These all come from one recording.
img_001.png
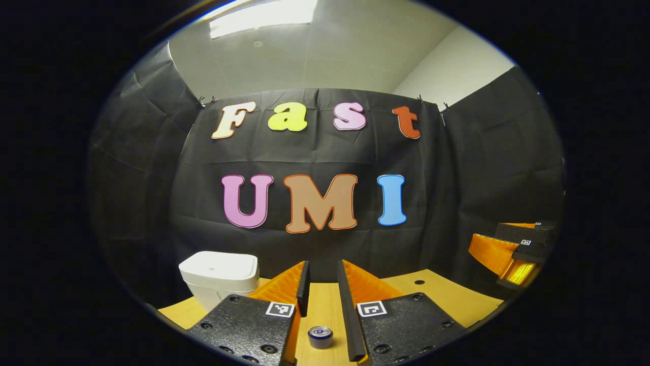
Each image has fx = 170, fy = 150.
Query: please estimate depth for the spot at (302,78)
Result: The depth is 171 cm.
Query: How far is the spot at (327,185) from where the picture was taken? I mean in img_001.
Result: Looks like 72 cm.
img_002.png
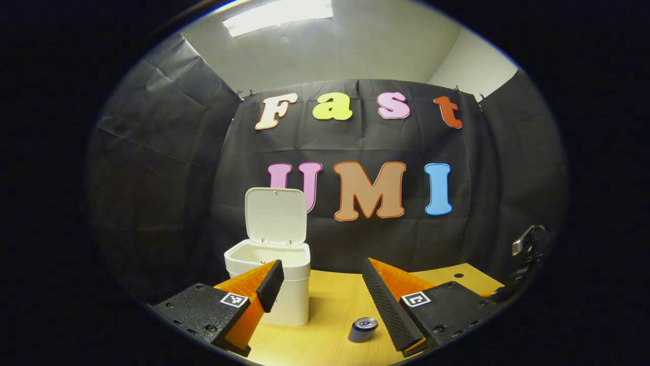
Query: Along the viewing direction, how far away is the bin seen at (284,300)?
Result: I'd say 28 cm.
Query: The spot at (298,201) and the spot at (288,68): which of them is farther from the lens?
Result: The spot at (288,68), I'd say.
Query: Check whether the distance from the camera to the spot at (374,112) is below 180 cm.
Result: Yes
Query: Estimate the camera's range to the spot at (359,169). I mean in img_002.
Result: Approximately 69 cm.
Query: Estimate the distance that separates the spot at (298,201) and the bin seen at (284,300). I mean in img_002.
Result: roughly 31 cm
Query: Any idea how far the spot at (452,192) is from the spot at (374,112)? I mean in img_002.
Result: My estimate is 61 cm.
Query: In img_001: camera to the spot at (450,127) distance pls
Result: Roughly 66 cm from the viewpoint.
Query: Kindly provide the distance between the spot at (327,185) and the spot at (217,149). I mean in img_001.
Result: Looks like 69 cm.
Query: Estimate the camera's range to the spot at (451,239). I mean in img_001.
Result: Its depth is about 57 cm.
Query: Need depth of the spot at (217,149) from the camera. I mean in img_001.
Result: 77 cm or so.
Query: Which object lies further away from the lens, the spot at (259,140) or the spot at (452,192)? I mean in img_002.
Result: the spot at (259,140)
